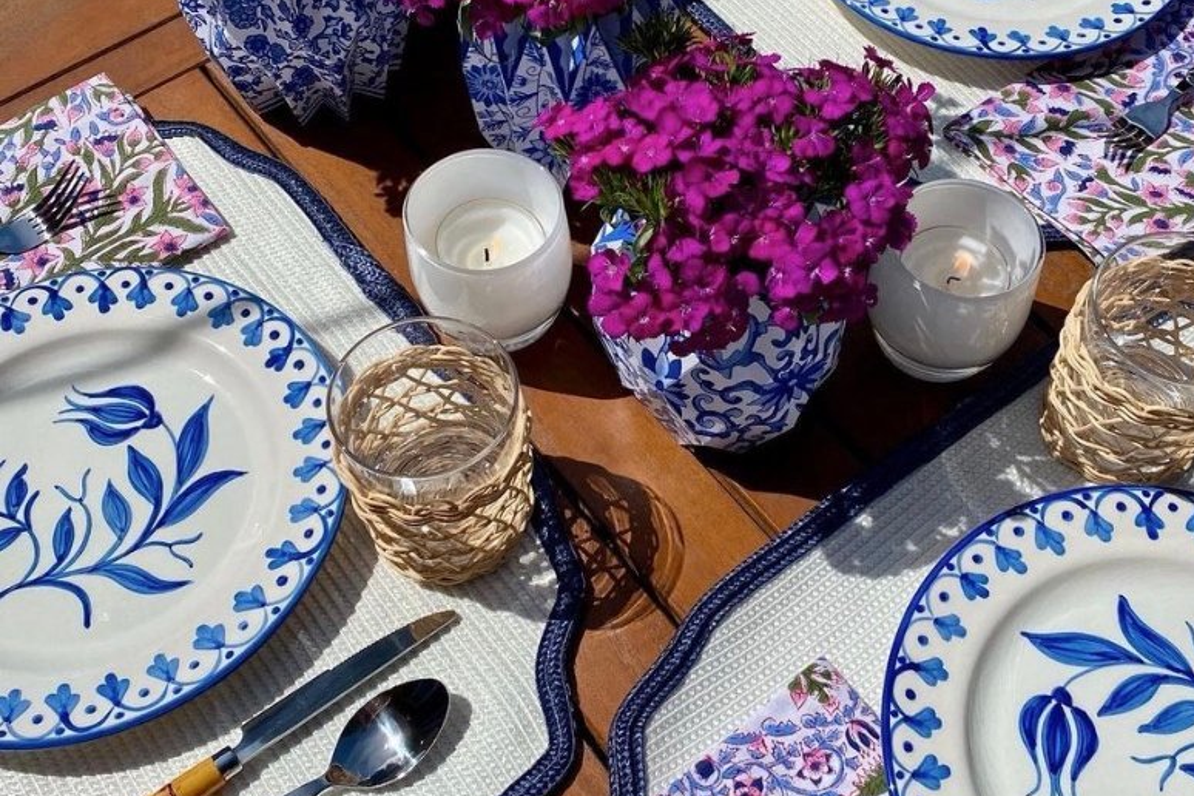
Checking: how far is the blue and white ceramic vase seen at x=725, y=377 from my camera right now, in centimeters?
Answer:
About 94.5 centimeters
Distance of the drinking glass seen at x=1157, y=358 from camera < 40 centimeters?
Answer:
No
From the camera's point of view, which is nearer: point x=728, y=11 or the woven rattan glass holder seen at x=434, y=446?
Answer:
The woven rattan glass holder seen at x=434, y=446
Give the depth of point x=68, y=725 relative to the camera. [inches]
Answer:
About 35.5 inches
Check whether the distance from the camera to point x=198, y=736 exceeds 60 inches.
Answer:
No
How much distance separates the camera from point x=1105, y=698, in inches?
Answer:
About 36.0 inches
